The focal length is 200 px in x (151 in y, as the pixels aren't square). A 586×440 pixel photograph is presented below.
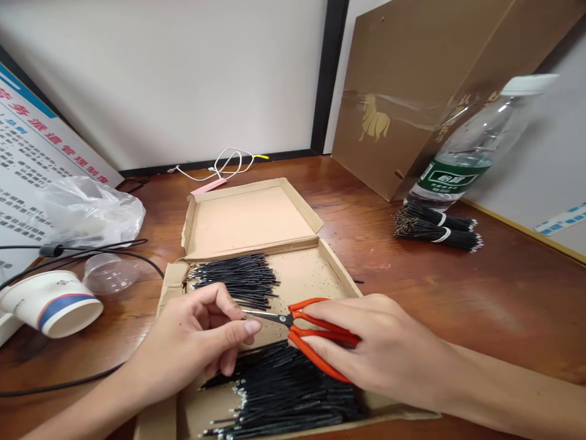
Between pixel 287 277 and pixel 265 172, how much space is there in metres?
0.409

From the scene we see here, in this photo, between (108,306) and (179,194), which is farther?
(179,194)

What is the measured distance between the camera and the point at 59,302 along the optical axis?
0.174m

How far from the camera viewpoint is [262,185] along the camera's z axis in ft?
1.456

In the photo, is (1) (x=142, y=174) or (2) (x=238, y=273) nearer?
(2) (x=238, y=273)

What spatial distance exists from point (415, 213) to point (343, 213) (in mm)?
104

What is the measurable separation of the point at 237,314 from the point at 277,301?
8.1cm

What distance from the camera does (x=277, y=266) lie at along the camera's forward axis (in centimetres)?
28.2

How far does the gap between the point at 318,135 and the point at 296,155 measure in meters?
0.088

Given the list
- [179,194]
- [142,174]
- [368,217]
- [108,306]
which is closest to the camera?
[108,306]

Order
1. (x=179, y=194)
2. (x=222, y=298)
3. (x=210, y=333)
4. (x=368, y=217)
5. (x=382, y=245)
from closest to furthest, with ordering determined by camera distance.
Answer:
(x=210, y=333), (x=222, y=298), (x=382, y=245), (x=368, y=217), (x=179, y=194)

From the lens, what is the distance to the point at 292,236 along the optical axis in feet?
0.997

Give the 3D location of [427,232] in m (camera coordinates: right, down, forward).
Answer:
(0.181, 0.023, 0.319)

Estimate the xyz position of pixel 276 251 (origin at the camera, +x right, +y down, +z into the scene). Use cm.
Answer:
(-2.6, 6.3, 29.7)

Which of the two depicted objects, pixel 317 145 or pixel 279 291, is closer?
pixel 279 291

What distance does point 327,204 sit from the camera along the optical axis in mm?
421

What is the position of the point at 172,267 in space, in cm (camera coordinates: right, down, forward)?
(-16.5, 8.8, 24.2)

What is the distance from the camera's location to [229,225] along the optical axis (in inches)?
12.85

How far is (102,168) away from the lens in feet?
1.457

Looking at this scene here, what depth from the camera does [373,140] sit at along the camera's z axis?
0.445 meters

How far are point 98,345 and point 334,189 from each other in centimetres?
50.8

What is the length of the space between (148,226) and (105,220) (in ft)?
0.287

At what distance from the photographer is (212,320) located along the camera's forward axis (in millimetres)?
177
